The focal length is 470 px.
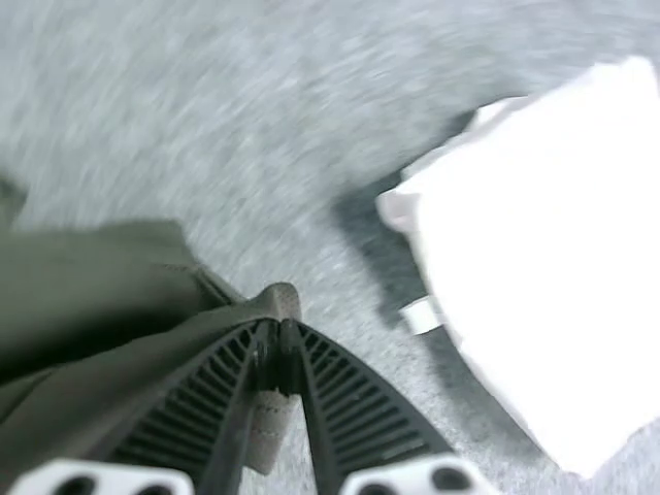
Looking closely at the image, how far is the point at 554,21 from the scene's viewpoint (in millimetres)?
273

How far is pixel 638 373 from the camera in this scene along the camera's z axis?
8.27 inches

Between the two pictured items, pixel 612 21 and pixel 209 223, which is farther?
pixel 612 21

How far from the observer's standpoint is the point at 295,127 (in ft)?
0.75

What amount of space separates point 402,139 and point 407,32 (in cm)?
6.1

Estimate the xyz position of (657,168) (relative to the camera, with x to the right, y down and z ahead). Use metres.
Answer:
(0.160, -0.035, 0.225)

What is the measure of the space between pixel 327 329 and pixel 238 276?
4.7cm

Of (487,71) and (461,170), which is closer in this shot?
(461,170)

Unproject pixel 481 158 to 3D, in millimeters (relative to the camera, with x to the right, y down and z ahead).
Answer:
(70, -37, 207)

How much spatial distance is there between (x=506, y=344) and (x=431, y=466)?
14.2cm

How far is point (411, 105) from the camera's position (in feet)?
0.80

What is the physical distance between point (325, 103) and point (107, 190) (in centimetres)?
11.0

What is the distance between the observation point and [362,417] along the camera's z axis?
9.0cm

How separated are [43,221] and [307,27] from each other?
0.15m

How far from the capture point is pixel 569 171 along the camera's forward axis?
8.45 inches

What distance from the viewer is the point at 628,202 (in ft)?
0.72

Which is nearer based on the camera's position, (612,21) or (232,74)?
(232,74)

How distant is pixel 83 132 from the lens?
0.688 ft

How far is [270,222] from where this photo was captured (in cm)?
21.9

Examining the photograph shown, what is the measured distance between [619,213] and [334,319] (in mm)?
141

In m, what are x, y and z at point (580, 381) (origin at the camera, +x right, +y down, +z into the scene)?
(0.111, 0.060, 0.203)
